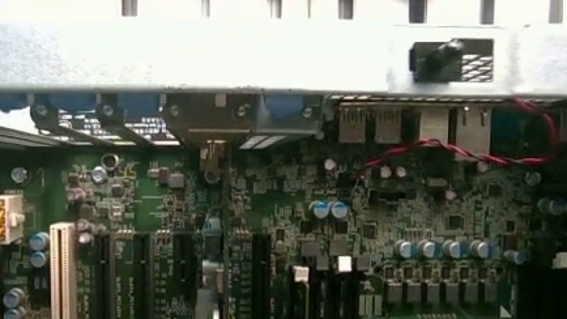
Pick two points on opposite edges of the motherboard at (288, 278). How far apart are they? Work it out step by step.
Actual size ≈ 27.3 cm
Edges: (4, 271), (514, 284)
Size in the image = √((514 − 4)² + (284 − 271)²) = 510 px
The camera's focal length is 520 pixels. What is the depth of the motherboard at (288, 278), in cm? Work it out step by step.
Distance from the camera = focal length × actual size ÷ size in the image = 520 × 27.3 ÷ 510 = 27.8 cm
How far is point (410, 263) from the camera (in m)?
0.27
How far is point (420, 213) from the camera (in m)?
0.27
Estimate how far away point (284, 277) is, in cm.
27.3
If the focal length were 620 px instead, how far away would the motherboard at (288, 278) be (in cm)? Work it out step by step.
Distance from the camera = focal length × actual size ÷ size in the image = 620 × 27.3 ÷ 510 = 33.2 cm
